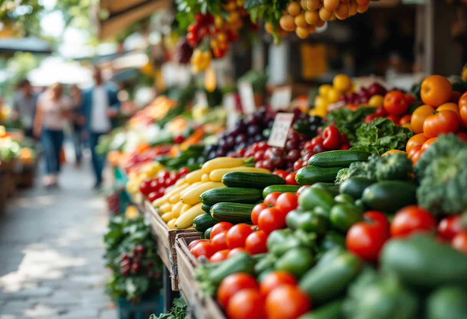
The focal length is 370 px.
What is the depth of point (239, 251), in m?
1.707
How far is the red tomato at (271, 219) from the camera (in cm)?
175.6
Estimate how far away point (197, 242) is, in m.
2.090
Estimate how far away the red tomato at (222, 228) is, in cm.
212.1
